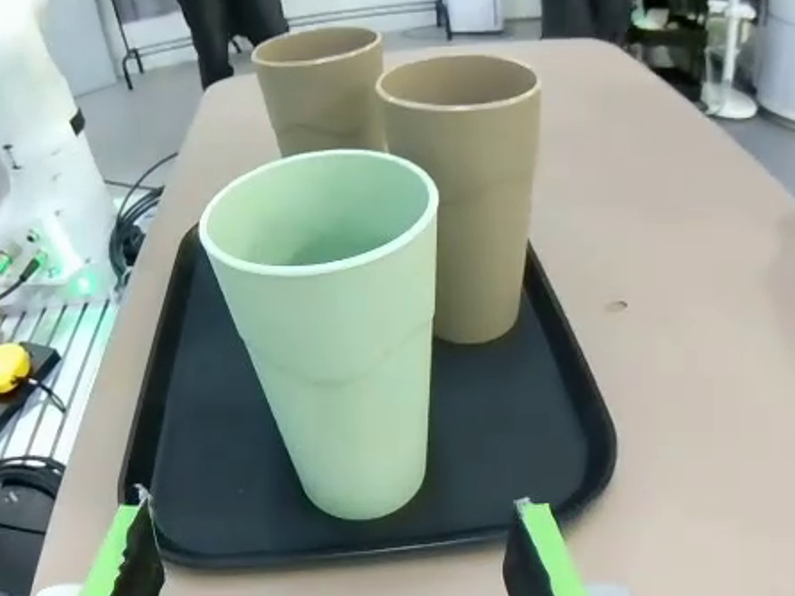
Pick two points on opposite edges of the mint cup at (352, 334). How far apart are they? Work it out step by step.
Physical size ~ 7.2 cm
Endpoints: (240, 332), (431, 337)
Apparent size = sqrt((431 - 240)**2 + (337 - 332)**2) = 191 px
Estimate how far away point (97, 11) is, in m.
3.628
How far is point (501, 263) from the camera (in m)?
0.347
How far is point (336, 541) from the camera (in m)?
0.303
